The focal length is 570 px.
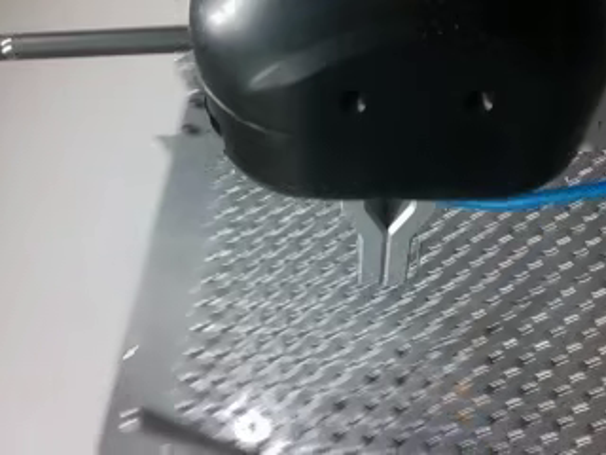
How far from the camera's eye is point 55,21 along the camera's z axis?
27.27 inches

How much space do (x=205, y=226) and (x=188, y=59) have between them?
0.684 ft

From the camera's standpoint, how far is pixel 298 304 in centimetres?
42.7

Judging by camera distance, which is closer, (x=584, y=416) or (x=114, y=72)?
(x=584, y=416)

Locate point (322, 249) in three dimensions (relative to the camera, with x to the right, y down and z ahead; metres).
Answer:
(0.015, 0.017, 0.445)

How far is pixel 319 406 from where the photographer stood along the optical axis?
15.31 inches

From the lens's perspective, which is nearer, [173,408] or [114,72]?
[173,408]

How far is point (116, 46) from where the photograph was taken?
2.161 feet

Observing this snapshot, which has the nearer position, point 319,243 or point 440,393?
point 440,393

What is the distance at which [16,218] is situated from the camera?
55.4 centimetres

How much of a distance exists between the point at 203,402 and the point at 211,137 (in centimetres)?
23.4

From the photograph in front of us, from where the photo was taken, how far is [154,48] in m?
0.649

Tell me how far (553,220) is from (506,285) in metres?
0.063

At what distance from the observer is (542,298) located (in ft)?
1.273

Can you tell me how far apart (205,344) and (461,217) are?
214 millimetres

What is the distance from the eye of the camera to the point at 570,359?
14.36 inches

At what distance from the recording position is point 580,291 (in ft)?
1.261

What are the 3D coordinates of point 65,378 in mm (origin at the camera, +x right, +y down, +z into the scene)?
(-182, 116, 452)

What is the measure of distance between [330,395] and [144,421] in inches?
5.27

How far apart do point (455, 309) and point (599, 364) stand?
3.83 inches

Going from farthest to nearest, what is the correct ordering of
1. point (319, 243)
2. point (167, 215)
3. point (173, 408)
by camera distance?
point (167, 215)
point (319, 243)
point (173, 408)

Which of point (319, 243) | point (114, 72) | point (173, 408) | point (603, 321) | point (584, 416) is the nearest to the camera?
point (584, 416)

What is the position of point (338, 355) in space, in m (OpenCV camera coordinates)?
(0.025, 0.090, 0.402)
